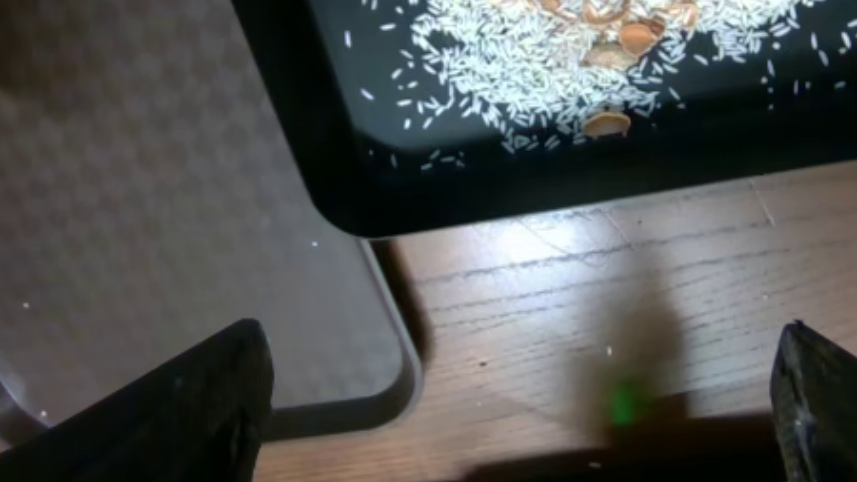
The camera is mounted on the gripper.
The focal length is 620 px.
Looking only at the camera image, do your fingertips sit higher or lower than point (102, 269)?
The fingertips are lower in the camera image.

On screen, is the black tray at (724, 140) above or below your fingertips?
The black tray at (724, 140) appears above the fingertips in the photo.

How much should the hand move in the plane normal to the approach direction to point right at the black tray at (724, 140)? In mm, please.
The in-plane displacement from the gripper axis to the black tray at (724, 140) amounts to 87 mm right and 33 mm down.

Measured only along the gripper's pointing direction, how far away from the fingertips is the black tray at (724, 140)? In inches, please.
The forward distance from the fingertips along the approach axis to the black tray at (724, 140) is 6.5 in.

